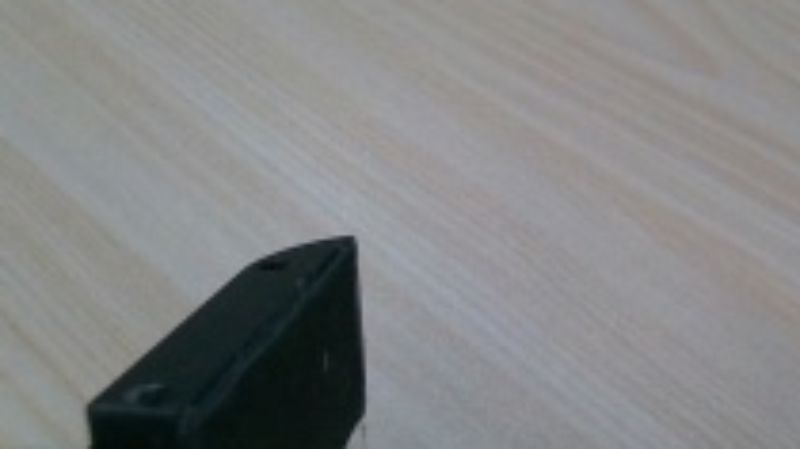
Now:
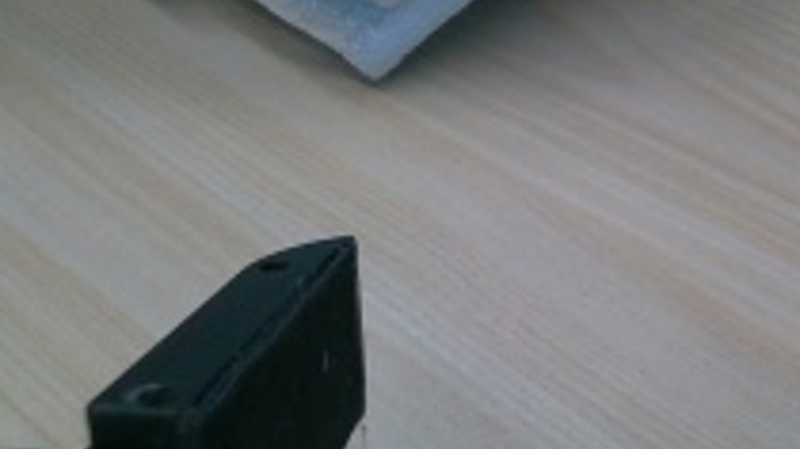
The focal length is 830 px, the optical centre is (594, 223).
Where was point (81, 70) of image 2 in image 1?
[148, 40]
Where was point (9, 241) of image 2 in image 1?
[78, 222]
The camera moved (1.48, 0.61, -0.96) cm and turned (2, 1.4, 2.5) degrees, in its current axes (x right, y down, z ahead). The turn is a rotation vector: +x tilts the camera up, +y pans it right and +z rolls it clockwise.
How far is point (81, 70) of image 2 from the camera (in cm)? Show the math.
In image 1: (148, 40)
Lens distortion: small
Corrected for the turn = (148, 40) rotated by (-2, -1.4, -2.5) degrees = (118, 88)
Disparity in x = 118 − 81 = 37 px
Pixels from centre = 118 − 594 = -476 px
Depth = (focal length × move right − pixels from centre × move ahead) ÷ disparity = (830 × 1.48 − (-476) × (-0.96)) ÷ 37 = (1228.4 − 456.96) ÷ 37 = 771.44 ÷ 37 = 20.8 cm
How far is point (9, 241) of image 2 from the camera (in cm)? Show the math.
In image 1: (78, 222)
Lens distortion: small
Corrected for the turn = (78, 222) rotated by (-2, -1.4, -2.5) degrees = (50, 275)
Disparity in x = 50 − 9 = 41 px
Pixels from centre = 50 − 594 = -544 px
Depth = (focal length × move right − pixels from centre × move ahead) ÷ disparity = (830 × 1.48 − (-544) × (-0.96)) ÷ 41 = (1228.4 − 522.24) ÷ 41 = 706.16 ÷ 41 = 17.2 cm
